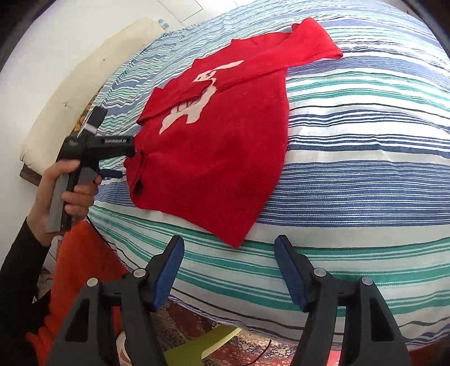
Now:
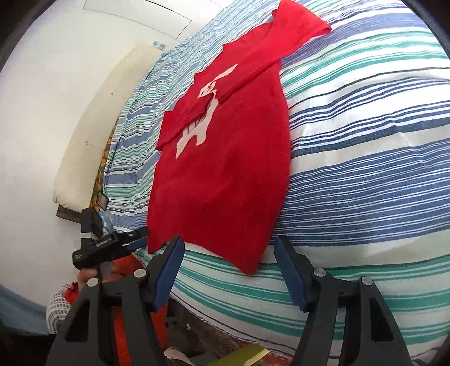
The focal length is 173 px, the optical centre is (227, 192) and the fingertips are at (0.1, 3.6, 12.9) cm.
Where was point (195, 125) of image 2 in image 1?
[187, 105]
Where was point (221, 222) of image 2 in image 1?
[210, 197]
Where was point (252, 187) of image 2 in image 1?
[247, 169]
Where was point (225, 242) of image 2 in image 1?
[212, 217]
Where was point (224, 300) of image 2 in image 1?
[208, 274]
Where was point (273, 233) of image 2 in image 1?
[262, 211]
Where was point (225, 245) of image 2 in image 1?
[211, 220]
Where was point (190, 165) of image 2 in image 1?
[177, 141]
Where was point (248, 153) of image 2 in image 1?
[245, 139]
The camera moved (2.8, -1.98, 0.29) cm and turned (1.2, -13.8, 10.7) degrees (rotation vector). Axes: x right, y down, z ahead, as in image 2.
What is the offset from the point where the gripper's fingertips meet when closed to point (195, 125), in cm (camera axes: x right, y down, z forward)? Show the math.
Match in image 1: (187, 105)
Lens distortion: too large to triangulate
Depth ~ 31.1 cm
Right of the camera ~ -6.0 cm
Down from the camera ~ -13.0 cm
From the fingertips = (right, down, depth) - fingertips = (-6.0, -13.0, 31.1) - (0.1, 3.6, 12.9) = (-6.1, -16.6, 18.2) cm
Is that point where the fingertips would close? no
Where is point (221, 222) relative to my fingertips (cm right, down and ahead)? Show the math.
Match in image 1: (210, 197)
Lens distortion: small
Without the rotation = (210, 197) rotated by (-1.2, 13.8, -10.7) degrees = (253, 200)
Parallax in x = 253 - 221 = 32 px
Pixels from centre = 253 - 227 = 26 px
Depth = (focal length * move right - pixels from centre * move ahead) / parallax = (173 * 2.8 - 26 * 0.29) / 32 = (484.4 - 7.54) / 32 = 476.86 / 32 = 14.9 cm
Right of the camera = (x - centre x) * depth / focal length = (221 - 227) * 14.9 / 173 = -0.5 cm
Down from the camera = (y - centre y) * depth / focal length = (222 - 192) * 14.9 / 173 = 2.6 cm
From the fingertips = (right, down, depth) - fingertips = (-0.5, 2.6, 14.9) - (0.1, 3.6, 12.9) = (-0.6, -1.0, 2.0) cm
Is that point where the fingertips would close? no
